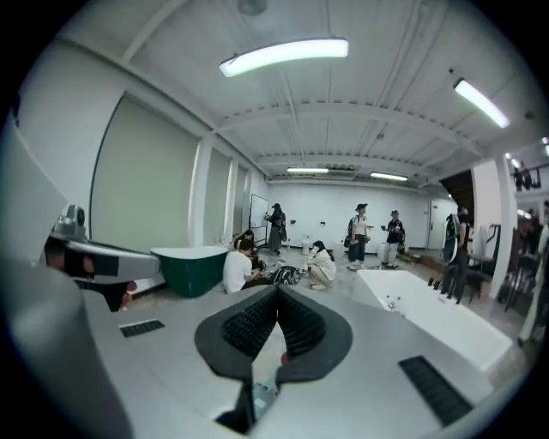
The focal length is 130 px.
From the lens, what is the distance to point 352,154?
2913mm

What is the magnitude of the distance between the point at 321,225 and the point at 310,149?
8.967 feet

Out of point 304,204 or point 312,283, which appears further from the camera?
point 304,204

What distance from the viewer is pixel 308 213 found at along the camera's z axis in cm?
481.6

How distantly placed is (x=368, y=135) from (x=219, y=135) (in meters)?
3.121

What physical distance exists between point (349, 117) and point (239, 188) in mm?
3136

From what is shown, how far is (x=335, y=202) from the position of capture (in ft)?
14.777

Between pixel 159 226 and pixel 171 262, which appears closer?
pixel 171 262

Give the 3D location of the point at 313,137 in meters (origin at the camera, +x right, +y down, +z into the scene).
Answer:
(0.812, -1.844, 2.493)

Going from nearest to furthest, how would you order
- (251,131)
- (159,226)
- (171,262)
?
(171,262), (159,226), (251,131)

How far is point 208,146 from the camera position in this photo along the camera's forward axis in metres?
2.149

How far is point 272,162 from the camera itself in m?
3.581

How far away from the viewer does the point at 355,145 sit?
2.463 m

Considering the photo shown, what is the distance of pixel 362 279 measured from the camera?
1178mm

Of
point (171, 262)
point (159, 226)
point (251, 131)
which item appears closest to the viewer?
point (171, 262)

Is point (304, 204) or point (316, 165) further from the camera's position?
point (304, 204)

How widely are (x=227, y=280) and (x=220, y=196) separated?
78.99 inches

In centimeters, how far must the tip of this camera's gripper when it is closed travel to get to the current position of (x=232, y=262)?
168.3

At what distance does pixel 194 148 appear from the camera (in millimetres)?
1994

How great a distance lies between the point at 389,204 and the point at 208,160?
18.717 feet

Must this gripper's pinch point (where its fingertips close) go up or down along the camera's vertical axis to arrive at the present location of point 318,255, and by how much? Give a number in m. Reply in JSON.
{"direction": "down", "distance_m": 0.477}

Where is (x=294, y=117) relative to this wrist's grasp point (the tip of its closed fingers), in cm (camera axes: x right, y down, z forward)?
(28.6, -165.0, 154.6)

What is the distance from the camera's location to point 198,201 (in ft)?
7.014

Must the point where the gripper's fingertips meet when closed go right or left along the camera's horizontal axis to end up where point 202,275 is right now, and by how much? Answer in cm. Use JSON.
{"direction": "left", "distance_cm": 97.1}

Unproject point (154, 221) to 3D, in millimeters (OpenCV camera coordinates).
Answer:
(-1812, -5, 1525)

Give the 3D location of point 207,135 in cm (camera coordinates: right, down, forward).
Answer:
(-132.1, -164.8, 204.9)

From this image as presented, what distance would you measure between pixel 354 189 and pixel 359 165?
1.146 meters
